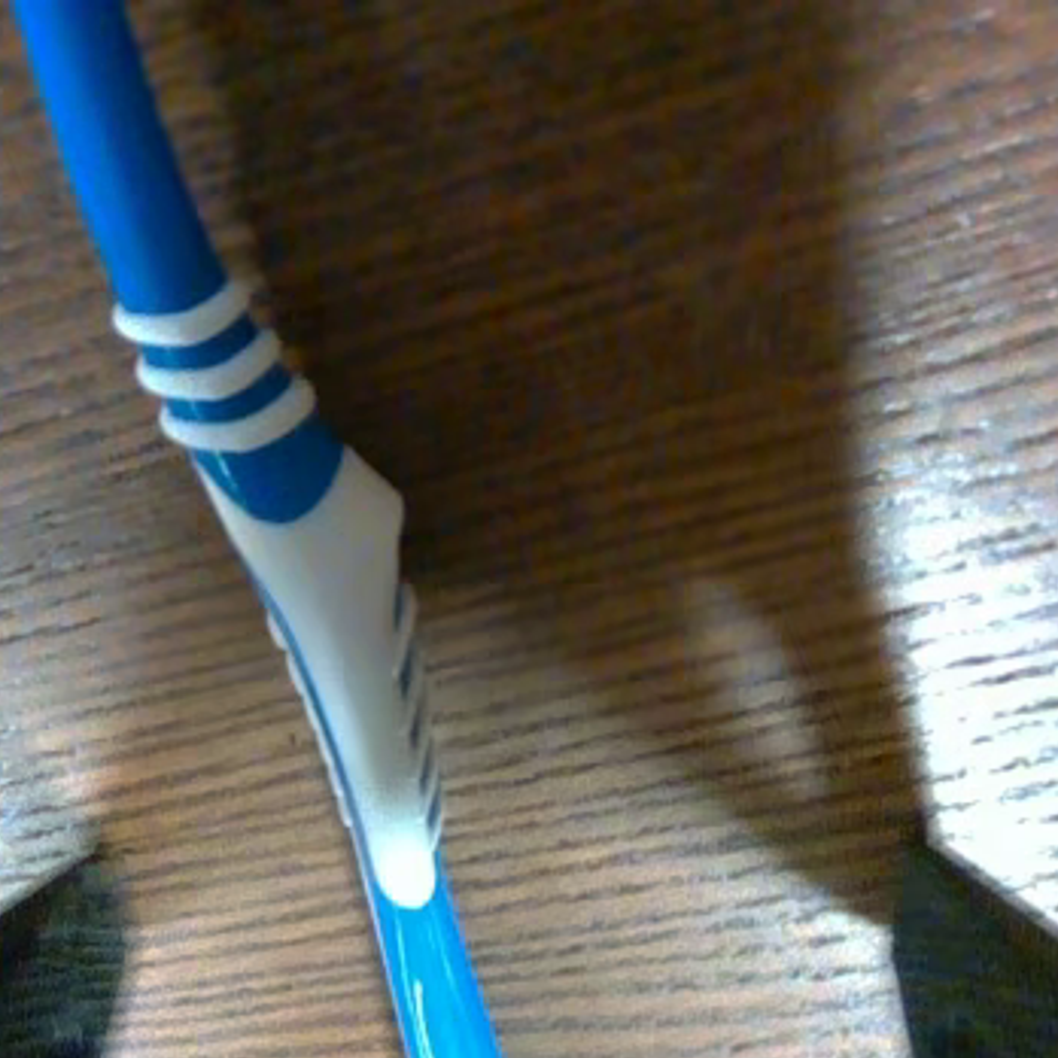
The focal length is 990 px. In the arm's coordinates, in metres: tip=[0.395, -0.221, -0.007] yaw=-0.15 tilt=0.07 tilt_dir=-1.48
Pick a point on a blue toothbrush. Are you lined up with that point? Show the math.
Blue toothbrush: at (311, 512)
Where the gripper would land: (478, 906)
Offset right in the image ≈ -0.011 m
Offset up in the image ≈ 0.048 m
Image right, in the arm's axes = (cos(yaw), sin(yaw)) = (cos(-0.15), sin(-0.15)) = (0.989, -0.149)
Image up, in the arm's axes = (-sin(yaw), cos(yaw)) = (0.149, 0.989)
Move = offset right · image right + offset up · image up = -0.011 · (0.989, -0.149) + 0.048 · (0.149, 0.989) = (-0.004, 0.049) m
Goal = tip + move = (0.395, -0.221) + (-0.004, 0.049) = (0.391, -0.172) m
Length of the move = √((-0.004)² + 0.049²) = 0.049 m
Lined up (within 0.02 m)? 0.049 ≥ 0.02, so no
